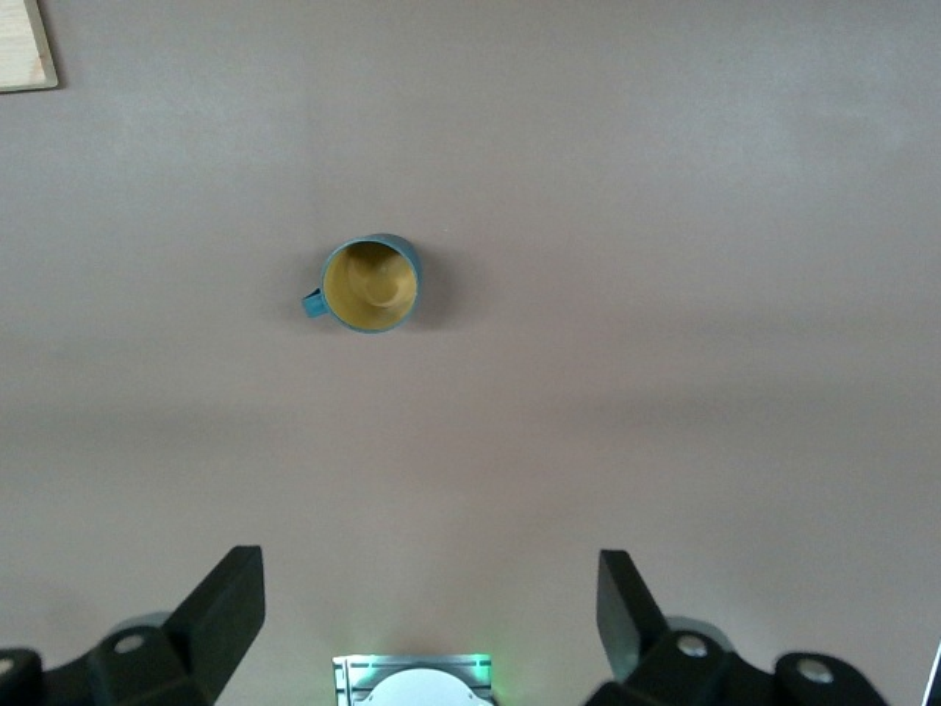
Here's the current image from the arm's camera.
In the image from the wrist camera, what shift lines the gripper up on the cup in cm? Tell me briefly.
Centering the claw on the cup means moving it 8.9cm left and 8.9cm up.

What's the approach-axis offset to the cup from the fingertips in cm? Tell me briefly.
Depth-wise, along the approach, the cup lies in front of the fingers by 42.5cm.

